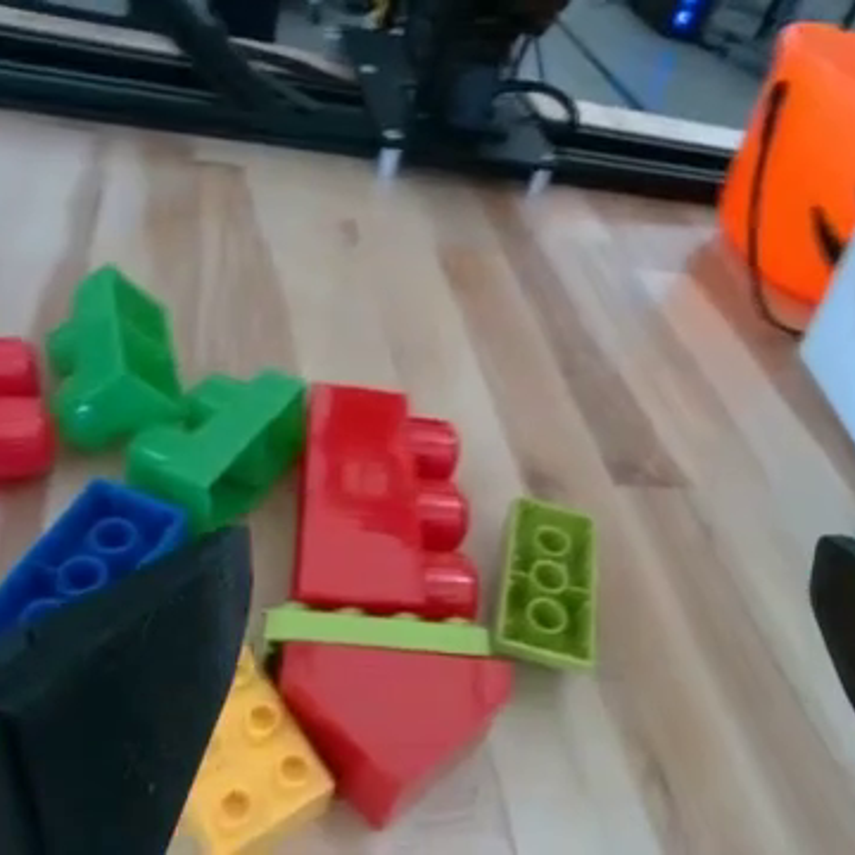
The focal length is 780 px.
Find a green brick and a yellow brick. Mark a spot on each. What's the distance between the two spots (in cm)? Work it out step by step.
Green brick: at (545, 616), depth ≈ 25.5 cm
Yellow brick: at (260, 794), depth ≈ 18.9 cm
Gap in the image plane ≈ 8.2 cm
Depth gap = 25.5 - 18.9 = 6.6 cm
Straight-line distance = √(gap in the image plane² + depth gap²) = √(8.2² + 6.6²) = 10.5 cm
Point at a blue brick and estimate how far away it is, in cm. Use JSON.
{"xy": [117, 530], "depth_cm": 23.5}
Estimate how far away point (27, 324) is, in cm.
31.6
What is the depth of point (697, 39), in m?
4.822
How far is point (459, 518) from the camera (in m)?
0.268
